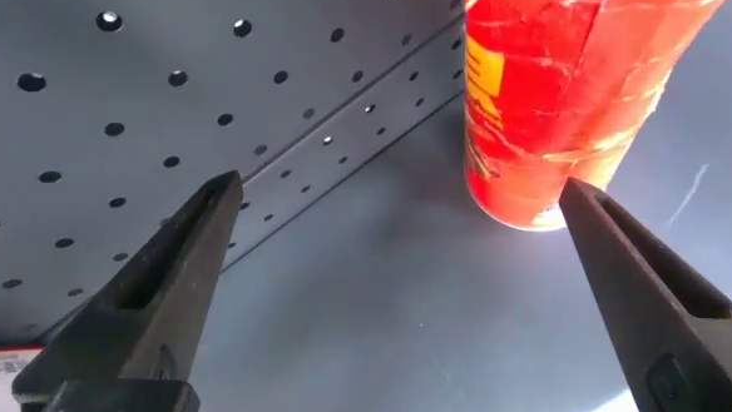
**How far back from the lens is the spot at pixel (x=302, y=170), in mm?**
Approximately 196 millimetres.

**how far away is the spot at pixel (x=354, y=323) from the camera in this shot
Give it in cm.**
Approximately 20.5 centimetres.

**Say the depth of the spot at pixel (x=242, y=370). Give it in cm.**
Approximately 20.9 centimetres.

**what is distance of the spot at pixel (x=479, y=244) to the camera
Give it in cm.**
Approximately 20.3 centimetres.

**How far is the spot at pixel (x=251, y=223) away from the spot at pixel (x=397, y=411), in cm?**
Approximately 11.3 centimetres.

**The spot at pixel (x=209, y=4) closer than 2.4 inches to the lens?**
Nope.

